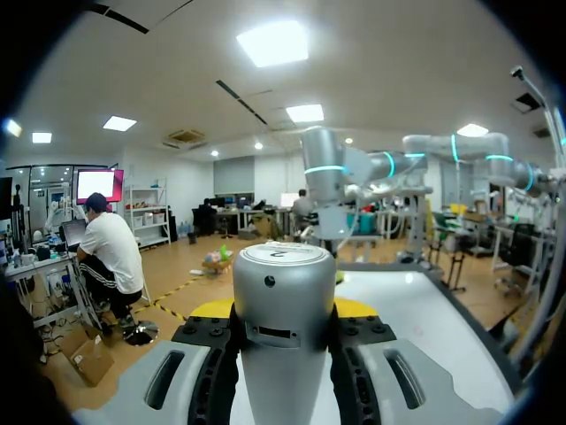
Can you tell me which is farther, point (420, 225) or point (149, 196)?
point (149, 196)

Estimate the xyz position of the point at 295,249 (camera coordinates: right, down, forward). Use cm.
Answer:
(0.4, 1.5, 9.5)

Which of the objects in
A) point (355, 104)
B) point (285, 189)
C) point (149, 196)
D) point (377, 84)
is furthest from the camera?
point (285, 189)

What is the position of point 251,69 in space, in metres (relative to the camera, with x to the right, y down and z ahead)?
(-0.431, -1.788, 1.683)

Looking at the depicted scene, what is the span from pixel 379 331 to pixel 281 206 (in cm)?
505.4

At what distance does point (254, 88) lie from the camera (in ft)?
7.024

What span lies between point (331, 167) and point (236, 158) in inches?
221.19

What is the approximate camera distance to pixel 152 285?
191.9 centimetres

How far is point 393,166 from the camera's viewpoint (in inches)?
19.62

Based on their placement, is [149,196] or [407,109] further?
[149,196]

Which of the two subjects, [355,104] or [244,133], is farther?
[244,133]

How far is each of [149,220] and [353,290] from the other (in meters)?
4.720

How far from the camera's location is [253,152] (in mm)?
5263

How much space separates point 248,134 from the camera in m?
3.943

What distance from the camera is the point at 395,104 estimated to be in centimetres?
228.3

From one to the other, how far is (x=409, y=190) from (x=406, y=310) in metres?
1.738

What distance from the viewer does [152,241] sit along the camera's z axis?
12.206 ft

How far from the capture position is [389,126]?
3.161 meters

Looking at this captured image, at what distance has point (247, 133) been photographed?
12.703 feet

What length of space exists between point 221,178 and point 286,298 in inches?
240.43

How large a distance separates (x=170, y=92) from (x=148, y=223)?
3128 mm

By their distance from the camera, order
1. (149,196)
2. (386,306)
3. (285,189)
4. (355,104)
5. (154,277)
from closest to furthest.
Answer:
(386,306), (154,277), (355,104), (149,196), (285,189)

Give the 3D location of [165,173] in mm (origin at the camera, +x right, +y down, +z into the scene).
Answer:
(-3352, -1267, 4262)
